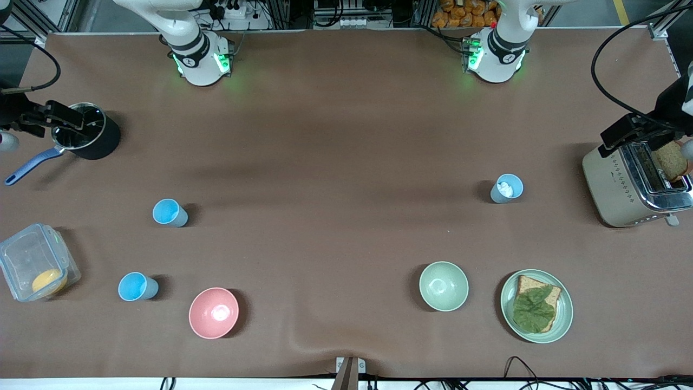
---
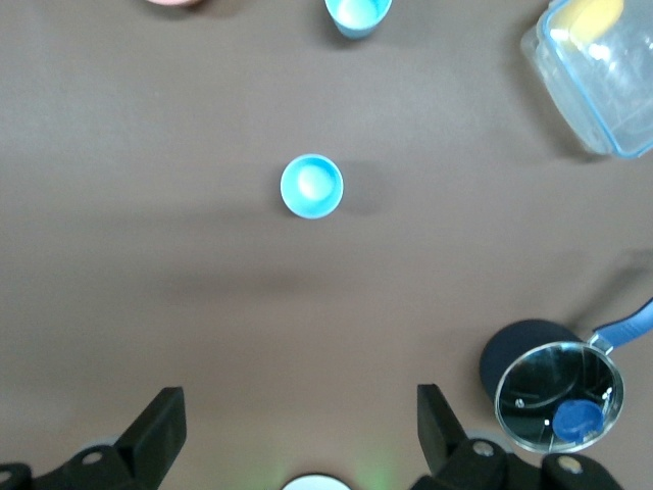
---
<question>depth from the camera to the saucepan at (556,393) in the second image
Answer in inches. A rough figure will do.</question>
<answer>21</answer>
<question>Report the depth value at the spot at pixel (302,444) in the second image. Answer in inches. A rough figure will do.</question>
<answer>26</answer>
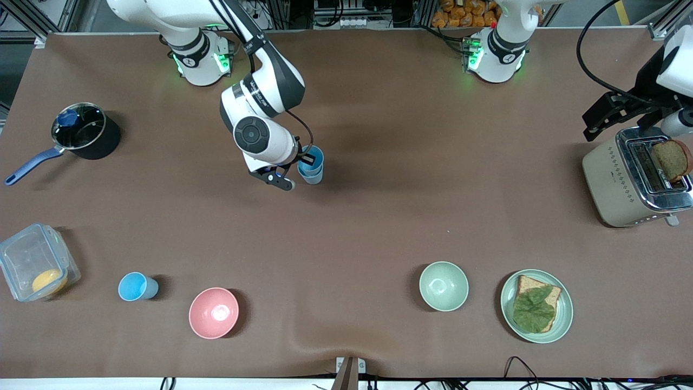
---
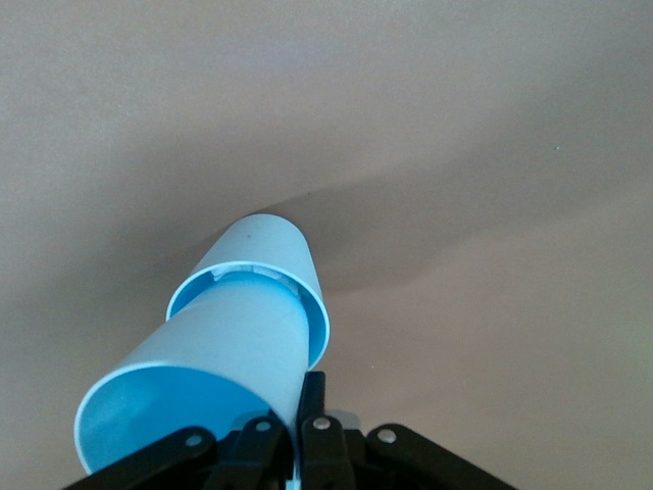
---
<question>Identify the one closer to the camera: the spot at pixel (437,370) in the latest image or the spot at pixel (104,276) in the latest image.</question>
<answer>spot at pixel (104,276) in the latest image</answer>
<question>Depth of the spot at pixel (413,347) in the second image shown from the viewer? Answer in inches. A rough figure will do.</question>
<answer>24</answer>
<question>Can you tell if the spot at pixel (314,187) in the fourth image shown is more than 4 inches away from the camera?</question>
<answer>yes</answer>
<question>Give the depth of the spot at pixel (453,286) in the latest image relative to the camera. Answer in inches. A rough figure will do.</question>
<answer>11</answer>
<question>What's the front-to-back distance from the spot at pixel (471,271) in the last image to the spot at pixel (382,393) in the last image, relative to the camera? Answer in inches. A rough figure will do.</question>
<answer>2</answer>
